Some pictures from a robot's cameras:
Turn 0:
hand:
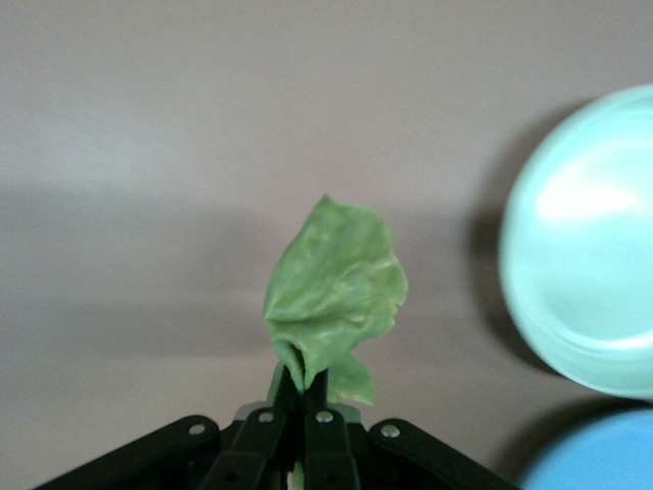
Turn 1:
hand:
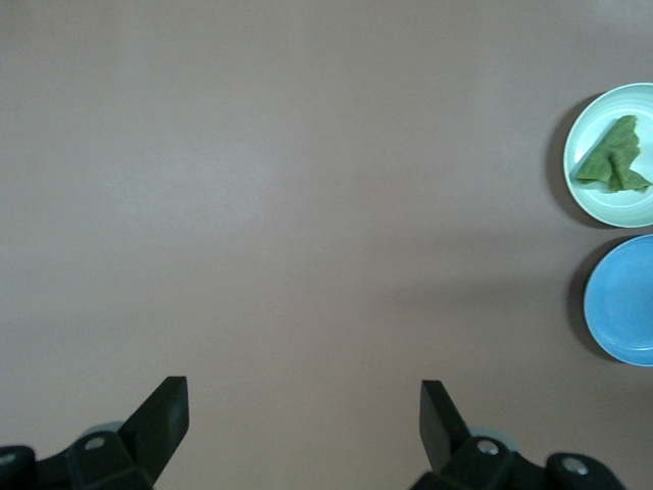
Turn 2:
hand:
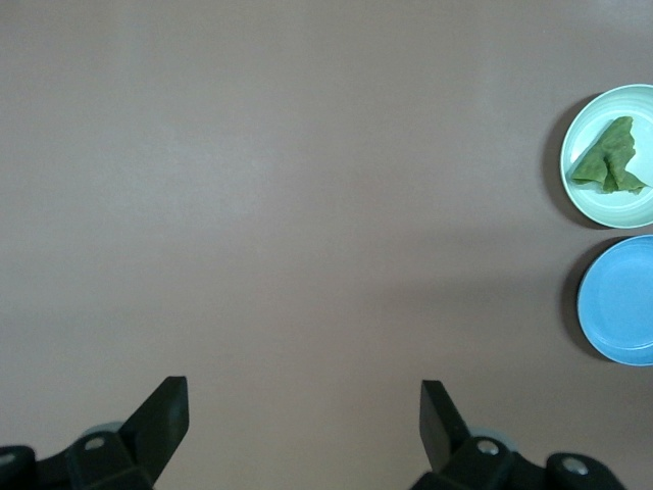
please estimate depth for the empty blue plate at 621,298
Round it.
Around 59 centimeters

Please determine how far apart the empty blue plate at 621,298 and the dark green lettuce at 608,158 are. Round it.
Around 21 centimeters

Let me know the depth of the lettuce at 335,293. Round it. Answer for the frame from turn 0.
Around 14 centimeters

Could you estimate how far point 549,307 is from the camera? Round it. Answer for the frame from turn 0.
Around 27 centimeters

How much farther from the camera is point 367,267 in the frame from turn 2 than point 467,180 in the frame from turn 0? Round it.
33 centimeters

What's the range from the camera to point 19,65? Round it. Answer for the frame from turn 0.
Around 24 centimeters

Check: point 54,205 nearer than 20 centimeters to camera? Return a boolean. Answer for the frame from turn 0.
False

